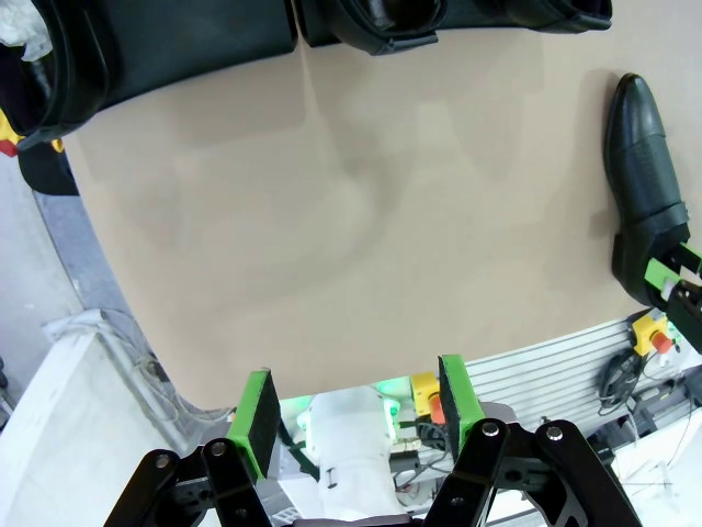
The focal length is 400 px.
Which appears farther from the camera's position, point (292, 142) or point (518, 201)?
point (518, 201)

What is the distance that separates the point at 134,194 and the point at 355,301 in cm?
25.7

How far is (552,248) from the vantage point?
425 mm

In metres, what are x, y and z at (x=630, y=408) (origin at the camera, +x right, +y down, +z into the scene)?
(0.736, 0.369, 0.829)

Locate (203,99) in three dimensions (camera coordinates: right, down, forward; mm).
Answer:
(-130, -148, 310)

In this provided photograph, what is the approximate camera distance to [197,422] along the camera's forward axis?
1.787 meters

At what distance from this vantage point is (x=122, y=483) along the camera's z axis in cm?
129.0

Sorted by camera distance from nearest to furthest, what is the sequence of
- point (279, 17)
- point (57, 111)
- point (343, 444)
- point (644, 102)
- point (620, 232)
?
point (57, 111)
point (279, 17)
point (644, 102)
point (620, 232)
point (343, 444)

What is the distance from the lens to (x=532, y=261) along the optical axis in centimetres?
43.2

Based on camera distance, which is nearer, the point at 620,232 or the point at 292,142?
the point at 292,142

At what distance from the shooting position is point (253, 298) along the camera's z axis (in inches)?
16.41

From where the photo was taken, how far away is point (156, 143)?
1.059 ft

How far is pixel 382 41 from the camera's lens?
0.560 ft

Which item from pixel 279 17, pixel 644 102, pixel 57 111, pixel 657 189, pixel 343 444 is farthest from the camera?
pixel 343 444

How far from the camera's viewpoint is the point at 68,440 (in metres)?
1.074

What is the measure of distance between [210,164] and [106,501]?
1.526 metres

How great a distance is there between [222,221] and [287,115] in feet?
0.392

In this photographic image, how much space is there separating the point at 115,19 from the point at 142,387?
1.814m

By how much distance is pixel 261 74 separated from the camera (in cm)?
30.6

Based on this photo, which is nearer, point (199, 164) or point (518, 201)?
point (199, 164)

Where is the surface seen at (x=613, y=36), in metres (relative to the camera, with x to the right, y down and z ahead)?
(0.275, -0.245, 0.302)

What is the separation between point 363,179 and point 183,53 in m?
0.196

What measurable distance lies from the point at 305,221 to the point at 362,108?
120 millimetres
